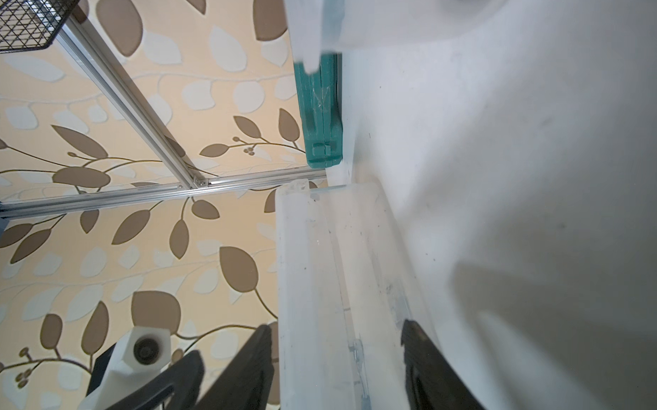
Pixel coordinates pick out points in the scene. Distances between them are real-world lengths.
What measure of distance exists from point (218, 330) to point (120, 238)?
393mm

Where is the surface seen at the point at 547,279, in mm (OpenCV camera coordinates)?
(57, 18, 61)

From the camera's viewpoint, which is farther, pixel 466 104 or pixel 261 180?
pixel 261 180

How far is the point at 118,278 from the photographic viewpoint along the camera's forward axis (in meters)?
0.647

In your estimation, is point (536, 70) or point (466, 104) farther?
point (466, 104)

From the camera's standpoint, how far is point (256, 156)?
70.8 centimetres

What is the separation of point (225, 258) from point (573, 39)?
0.734 m

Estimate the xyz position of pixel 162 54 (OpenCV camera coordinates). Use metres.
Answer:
(-0.306, -0.260, 0.440)

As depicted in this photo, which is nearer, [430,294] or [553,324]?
[553,324]

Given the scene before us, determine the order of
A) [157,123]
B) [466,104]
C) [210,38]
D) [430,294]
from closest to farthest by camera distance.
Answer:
[466,104]
[430,294]
[210,38]
[157,123]

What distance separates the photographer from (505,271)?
0.245ft

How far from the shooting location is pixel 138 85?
478 mm

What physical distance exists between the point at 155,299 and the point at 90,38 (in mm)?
536

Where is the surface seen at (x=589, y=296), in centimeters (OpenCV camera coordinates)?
(5.8, 1.9, 5.2)

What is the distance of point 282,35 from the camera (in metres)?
0.444

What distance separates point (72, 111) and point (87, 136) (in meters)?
0.070

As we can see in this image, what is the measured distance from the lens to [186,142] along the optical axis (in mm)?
622

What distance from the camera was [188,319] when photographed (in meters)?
0.606

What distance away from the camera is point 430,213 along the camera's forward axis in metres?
0.116

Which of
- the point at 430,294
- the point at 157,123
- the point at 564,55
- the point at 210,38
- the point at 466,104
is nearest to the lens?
the point at 564,55

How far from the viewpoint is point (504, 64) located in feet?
0.195

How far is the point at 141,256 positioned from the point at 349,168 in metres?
0.678

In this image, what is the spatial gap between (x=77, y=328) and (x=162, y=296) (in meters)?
0.187
